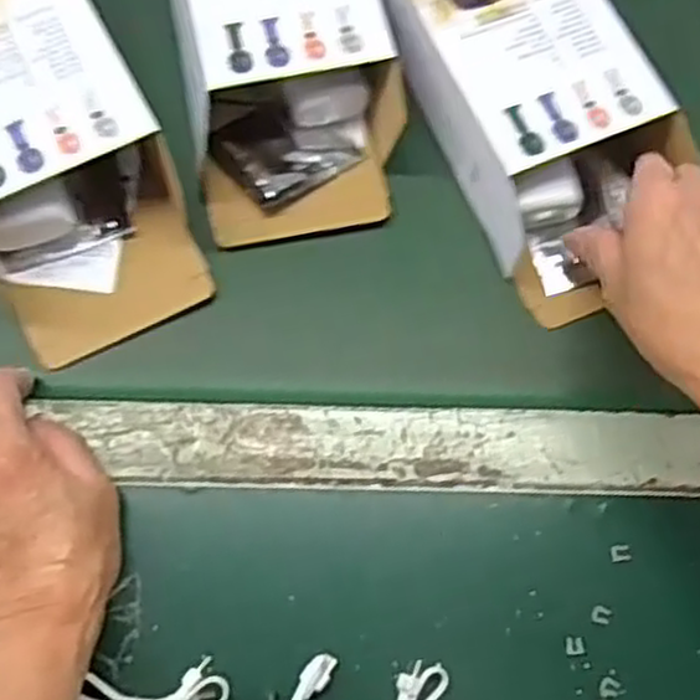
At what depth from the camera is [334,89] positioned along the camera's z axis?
19.42 inches

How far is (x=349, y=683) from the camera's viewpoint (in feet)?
1.273

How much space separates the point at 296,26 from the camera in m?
0.472

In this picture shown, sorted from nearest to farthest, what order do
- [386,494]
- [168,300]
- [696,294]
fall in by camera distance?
[696,294] → [386,494] → [168,300]

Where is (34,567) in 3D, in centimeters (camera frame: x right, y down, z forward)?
(-13.1, 9.1, 37.1)

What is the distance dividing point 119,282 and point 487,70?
0.217 metres

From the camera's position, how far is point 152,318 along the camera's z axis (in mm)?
465

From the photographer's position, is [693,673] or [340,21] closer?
[693,673]

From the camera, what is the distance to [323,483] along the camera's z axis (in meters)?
0.426

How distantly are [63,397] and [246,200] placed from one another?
140mm

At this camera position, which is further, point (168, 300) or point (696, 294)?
point (168, 300)

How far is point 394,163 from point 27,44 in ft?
0.629

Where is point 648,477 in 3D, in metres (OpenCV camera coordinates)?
(0.148, 0.063, 0.427)

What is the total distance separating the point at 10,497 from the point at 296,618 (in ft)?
0.441

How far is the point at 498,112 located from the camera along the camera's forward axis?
0.453 m

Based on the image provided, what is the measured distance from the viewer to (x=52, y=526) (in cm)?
37.6

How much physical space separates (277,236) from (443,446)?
144 mm

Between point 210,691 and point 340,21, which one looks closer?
point 210,691

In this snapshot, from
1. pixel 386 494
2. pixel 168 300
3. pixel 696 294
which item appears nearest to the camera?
pixel 696 294

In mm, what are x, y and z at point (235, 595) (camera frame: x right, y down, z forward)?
(-53, 114, 405)

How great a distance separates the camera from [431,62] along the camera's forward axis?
1.547ft

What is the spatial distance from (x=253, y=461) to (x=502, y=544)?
4.97 inches

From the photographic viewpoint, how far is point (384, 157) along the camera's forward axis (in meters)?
0.494
